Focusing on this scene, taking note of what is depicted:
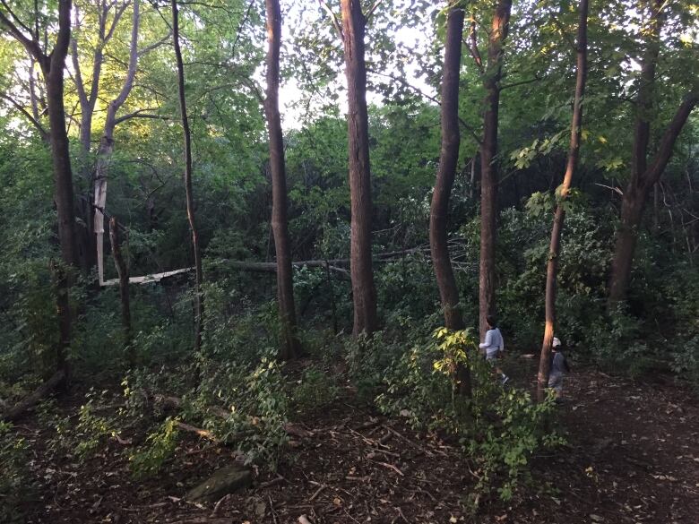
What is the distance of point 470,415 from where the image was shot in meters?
5.22

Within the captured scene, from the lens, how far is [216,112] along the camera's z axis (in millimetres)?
11117

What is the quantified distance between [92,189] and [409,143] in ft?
36.6

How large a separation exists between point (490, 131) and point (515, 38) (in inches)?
67.1

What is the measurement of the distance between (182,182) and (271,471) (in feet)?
45.9

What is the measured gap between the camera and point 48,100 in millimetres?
8047

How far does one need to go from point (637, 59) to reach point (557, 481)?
6.39 metres

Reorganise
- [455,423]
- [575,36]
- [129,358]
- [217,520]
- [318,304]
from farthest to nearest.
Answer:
[318,304] > [129,358] > [575,36] > [455,423] > [217,520]

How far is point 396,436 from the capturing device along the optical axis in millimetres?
5605

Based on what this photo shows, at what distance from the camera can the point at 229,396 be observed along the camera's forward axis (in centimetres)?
568

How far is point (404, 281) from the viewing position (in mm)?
12625

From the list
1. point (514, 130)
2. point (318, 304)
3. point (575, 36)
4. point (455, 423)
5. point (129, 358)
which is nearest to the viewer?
point (455, 423)

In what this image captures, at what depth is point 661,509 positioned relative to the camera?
4809 mm

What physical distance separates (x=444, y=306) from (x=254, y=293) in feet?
30.9

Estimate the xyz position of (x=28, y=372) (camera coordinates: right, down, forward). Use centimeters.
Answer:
(-529, 182, 810)

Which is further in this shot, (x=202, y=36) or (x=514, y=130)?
(x=202, y=36)

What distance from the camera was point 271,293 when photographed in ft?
48.6

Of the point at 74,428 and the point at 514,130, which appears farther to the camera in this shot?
the point at 514,130

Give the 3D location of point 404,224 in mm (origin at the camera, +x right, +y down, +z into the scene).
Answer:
(1605, -1096, 14320)

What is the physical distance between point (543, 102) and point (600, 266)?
152 inches

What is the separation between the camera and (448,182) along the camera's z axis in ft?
22.1

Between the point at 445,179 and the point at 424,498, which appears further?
the point at 445,179

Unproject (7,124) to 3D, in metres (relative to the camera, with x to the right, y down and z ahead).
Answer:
(-10.48, -4.23, 15.07)
